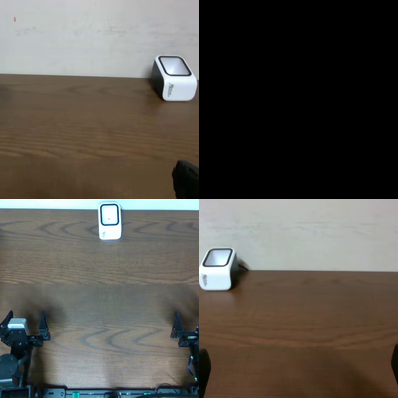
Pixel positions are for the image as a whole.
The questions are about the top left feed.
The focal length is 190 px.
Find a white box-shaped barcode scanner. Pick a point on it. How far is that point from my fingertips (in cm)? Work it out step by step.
Where the fingertips would meet: at (79, 171), depth ≈ 9.5 cm
White box-shaped barcode scanner: at (174, 78), depth ≈ 46.3 cm
Forward = object depth − fingertip depth = 46.3 − 9.5 = 36.8 cm
Right of the fingertips ≈ 23.0 cm
Down from the fingertips ≈ -9.9 cm
Total distance = √(forward² + right² + down²) = √(36.8² + 23.0² + (-9.9)²) = 44.5 cm
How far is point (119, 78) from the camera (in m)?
0.609
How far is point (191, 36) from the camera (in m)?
0.554
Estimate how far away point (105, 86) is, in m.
0.553
